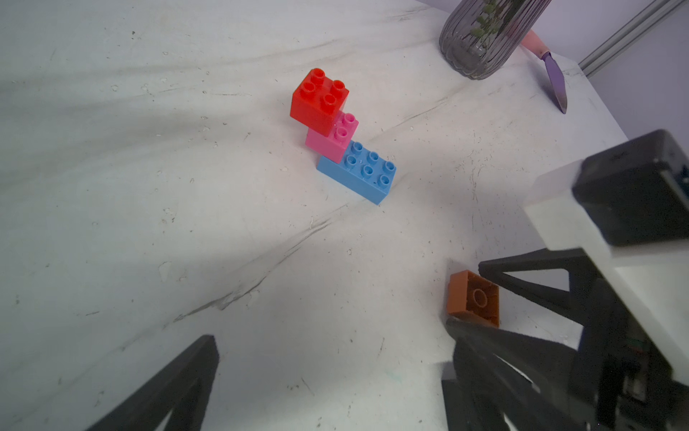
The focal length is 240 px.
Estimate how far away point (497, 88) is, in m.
0.384
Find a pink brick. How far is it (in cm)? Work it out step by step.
Location: (331, 146)
Edge pixels: (320, 153), (341, 111)
Span in pixels = √((341 - 320)² + (153 - 111)²) = 47 px
Real span ≈ 3.5 cm
Distance from the camera = focal length · real span / span in pixels = 240 · 3.5 / 47 = 17.9 cm
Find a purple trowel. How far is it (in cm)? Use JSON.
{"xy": [532, 42], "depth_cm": 45.8}
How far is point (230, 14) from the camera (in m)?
0.256
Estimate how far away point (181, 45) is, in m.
0.219
